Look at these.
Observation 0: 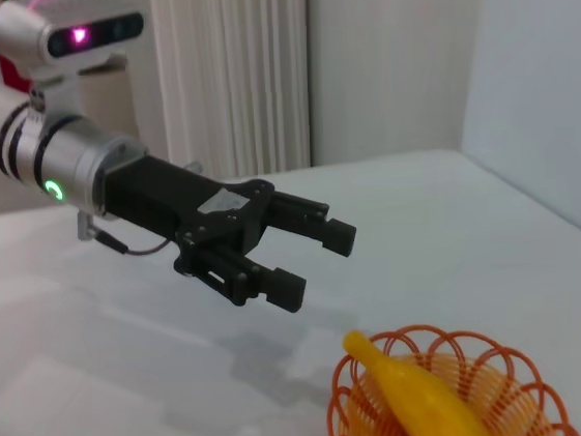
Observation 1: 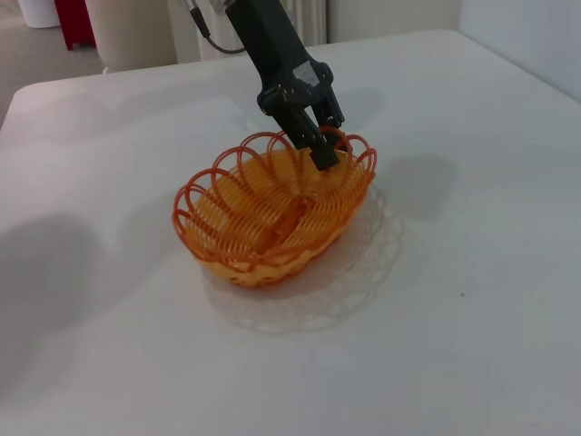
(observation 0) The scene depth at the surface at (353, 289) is 52.4 centimetres.
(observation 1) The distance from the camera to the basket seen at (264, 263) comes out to 33.6 centimetres.
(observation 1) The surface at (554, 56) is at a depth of 60.5 centimetres.
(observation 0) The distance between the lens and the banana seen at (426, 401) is 34.2 centimetres.
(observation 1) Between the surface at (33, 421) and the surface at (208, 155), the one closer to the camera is the surface at (33, 421).
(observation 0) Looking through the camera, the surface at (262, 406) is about 40.8 centimetres away.
